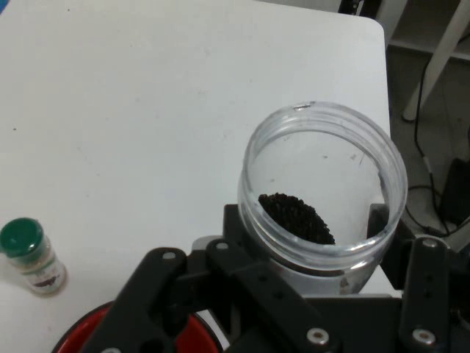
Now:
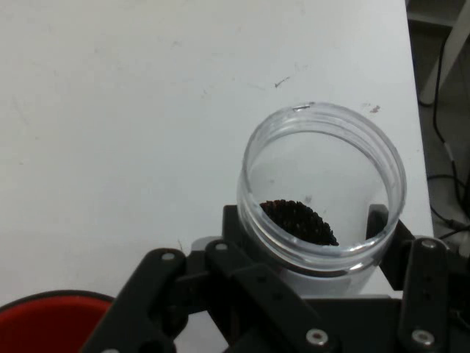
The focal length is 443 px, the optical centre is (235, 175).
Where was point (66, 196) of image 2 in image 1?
[122, 221]
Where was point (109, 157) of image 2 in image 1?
[152, 189]
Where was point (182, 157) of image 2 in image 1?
[208, 190]
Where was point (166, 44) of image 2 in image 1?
[191, 94]
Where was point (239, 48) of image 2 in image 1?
[250, 98]
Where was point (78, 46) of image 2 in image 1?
[122, 95]
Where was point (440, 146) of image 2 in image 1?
[420, 160]
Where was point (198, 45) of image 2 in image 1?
[217, 94]
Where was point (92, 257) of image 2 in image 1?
hidden
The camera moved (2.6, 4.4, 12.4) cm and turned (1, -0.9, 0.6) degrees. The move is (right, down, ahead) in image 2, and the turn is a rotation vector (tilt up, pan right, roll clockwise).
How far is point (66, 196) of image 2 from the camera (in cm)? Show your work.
Same point in image 1: (122, 221)
Lens distortion: small
With the camera's turn undone = (122, 221) rotated by (-1, 0.9, -0.6) degrees = (130, 230)
Shift in x = 130 - 66 = 64 px
Pixels from centre = 130 - 235 = -105 px
Depth = (focal length * move right - pixels from centre * move ahead) / shift = (443 * 2.6 - (-105) * 12.4) / 64 = (1151.8 - (-1302)) / 64 = 2453.8 / 64 = 38.3 cm
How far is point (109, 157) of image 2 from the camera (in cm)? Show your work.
Same point in image 1: (152, 189)
Lens distortion: small
With the camera's turn undone = (152, 189) rotated by (-1, 0.9, -0.6) degrees = (159, 198)
Shift in x = 159 - 109 = 50 px
Pixels from centre = 159 - 235 = -76 px
Depth = (focal length * move right - pixels from centre * move ahead) / shift = (443 * 2.6 - (-76) * 12.4) / 50 = (1151.8 - (-942.4)) / 50 = 2094.2 / 50 = 41.9 cm
